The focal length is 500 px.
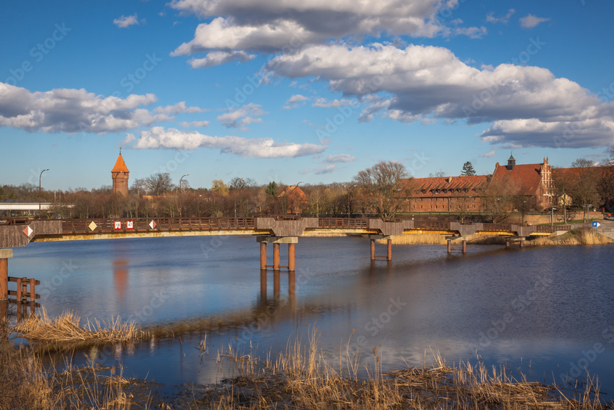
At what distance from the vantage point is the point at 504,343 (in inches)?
834

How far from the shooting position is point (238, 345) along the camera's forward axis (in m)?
20.8

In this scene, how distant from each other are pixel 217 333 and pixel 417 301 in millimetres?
14762

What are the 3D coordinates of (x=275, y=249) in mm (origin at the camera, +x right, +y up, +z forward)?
(-2875, -4151, 46462)

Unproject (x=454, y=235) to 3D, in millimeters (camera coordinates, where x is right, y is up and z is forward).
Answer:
(19844, -4121, 67655)

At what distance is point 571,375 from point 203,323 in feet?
55.1

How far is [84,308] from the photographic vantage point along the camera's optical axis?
96.2ft

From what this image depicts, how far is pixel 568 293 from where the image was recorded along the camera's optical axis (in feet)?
114

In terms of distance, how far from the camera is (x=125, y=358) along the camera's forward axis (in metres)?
18.4

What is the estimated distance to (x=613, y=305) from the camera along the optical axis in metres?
29.8

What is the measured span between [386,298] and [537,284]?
13.7 m

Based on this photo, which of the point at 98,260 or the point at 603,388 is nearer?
the point at 603,388

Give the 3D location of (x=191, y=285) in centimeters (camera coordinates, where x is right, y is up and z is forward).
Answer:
(-890, -621, 3871)

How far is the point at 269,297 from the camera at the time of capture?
34167 millimetres

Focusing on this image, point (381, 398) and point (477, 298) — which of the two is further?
point (477, 298)

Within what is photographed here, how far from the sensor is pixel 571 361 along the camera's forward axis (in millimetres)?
18408

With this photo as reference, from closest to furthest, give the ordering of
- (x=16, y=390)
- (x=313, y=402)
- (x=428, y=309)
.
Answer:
(x=16, y=390)
(x=313, y=402)
(x=428, y=309)

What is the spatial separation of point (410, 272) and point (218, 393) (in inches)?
1448

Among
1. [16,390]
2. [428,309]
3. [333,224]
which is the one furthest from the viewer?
[333,224]

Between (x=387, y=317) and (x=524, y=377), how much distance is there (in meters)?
13.0

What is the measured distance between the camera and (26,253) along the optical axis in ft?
208

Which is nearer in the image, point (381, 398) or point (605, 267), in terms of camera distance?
point (381, 398)

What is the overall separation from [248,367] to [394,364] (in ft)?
16.8
